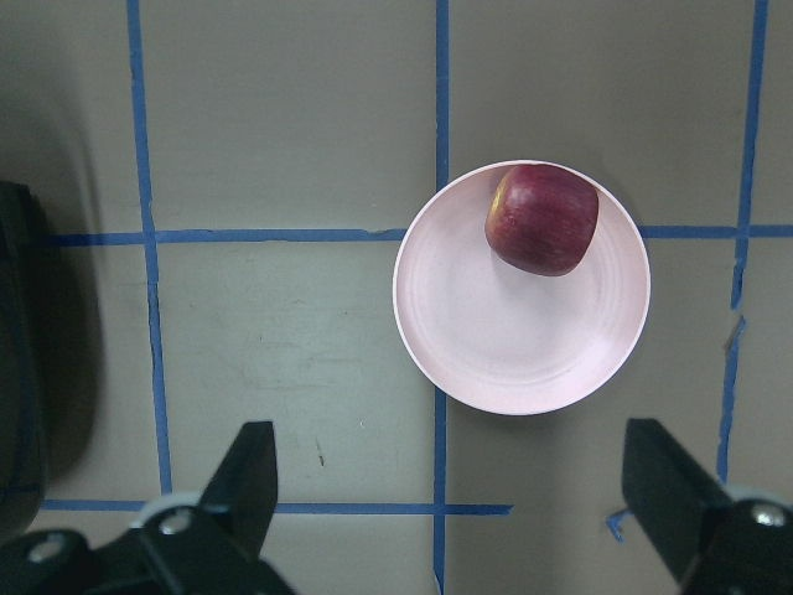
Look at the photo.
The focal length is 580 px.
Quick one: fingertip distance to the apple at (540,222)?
Around 255 millimetres, I'd say.

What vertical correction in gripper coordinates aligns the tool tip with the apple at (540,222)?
The gripper should go 39 millimetres up.

